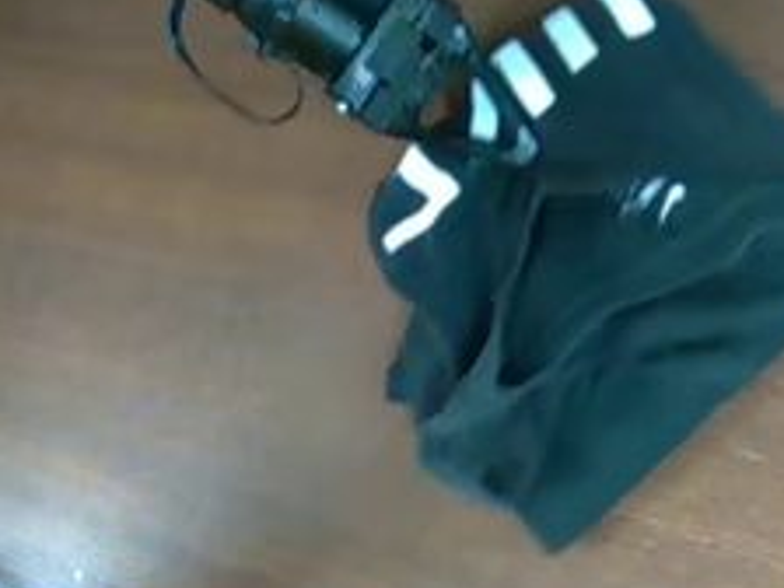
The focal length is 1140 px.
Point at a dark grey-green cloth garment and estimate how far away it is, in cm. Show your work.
Pixel: (617, 271)
Edge pixels: (395, 401), (778, 113)
Size in pixels = √((778 − 395)² + (401 − 113)²) = 479 px
Physical size ≈ 22.5 cm
Depth = focal length × physical size ÷ size in pixels = 1140 × 22.5 ÷ 479 = 53.5 cm
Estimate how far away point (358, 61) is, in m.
0.494
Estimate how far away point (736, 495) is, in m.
0.481
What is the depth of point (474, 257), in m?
0.527
